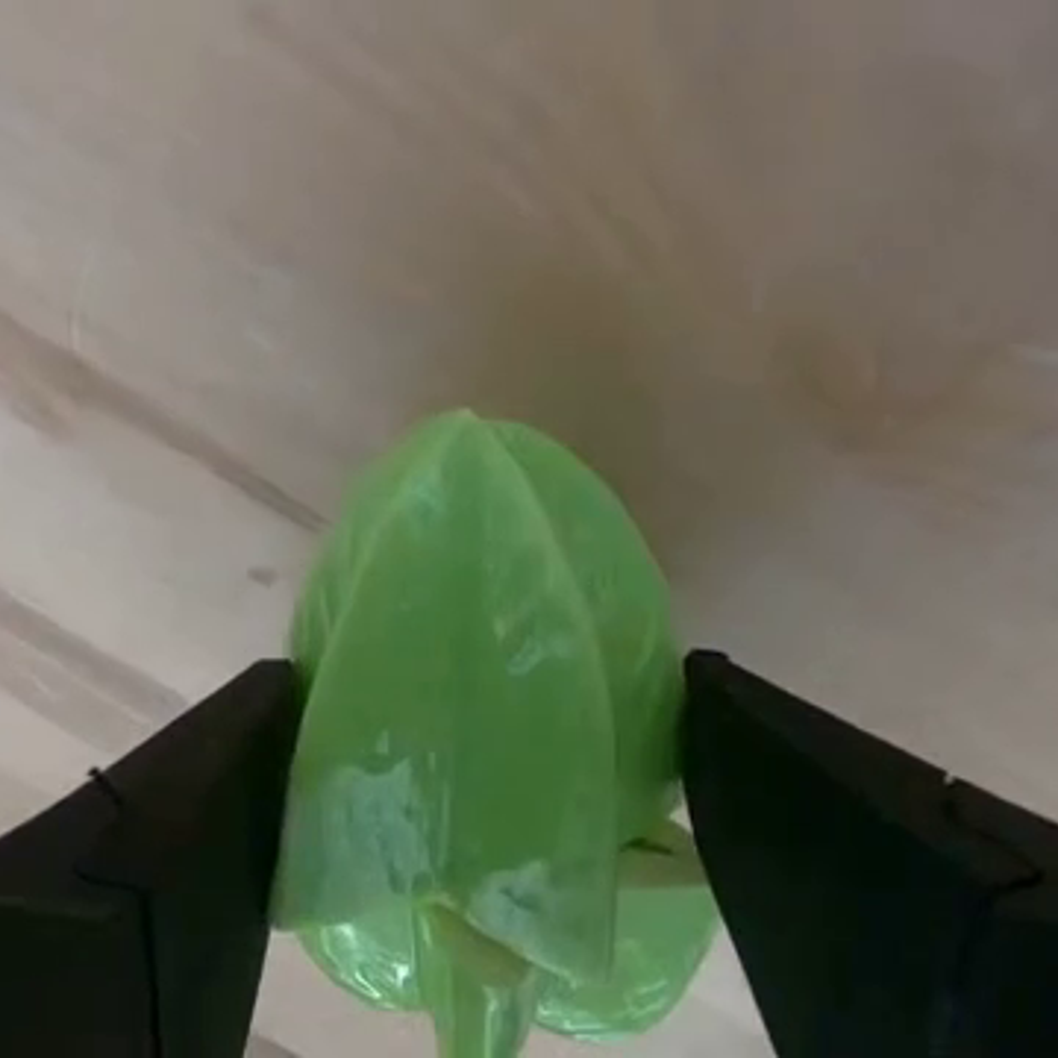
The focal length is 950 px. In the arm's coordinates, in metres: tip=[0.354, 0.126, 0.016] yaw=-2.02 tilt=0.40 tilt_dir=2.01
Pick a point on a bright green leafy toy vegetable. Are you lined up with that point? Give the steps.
Bright green leafy toy vegetable: pixel (495, 900)
Spot straight below the gripper: (481, 695)
Gap right in the image ≈ 0.006 m
Gap up in the image ≈ 0.001 m
Image right, in the arm's axes = (cos(yaw), sin(yaw)) = (cos(-2.02), sin(-2.02)) = (-0.434, -0.901)
Image up, in the arm's axes = (-sin(yaw), cos(yaw)) = (0.901, -0.434)
Move = gap right × image right + gap up × image up = 0.006 × (-0.434, -0.901) + 0.001 × (0.901, -0.434) = (-0.002, -0.006) m
New position = tip + move = (0.354, 0.126) + (-0.002, -0.006) = (0.352, 0.120) m
Distance to move = √((-0.002)² + (-0.006)²) = 0.006 m
Lined up (within 0.02 m)? 0.006 < 0.02, so yes
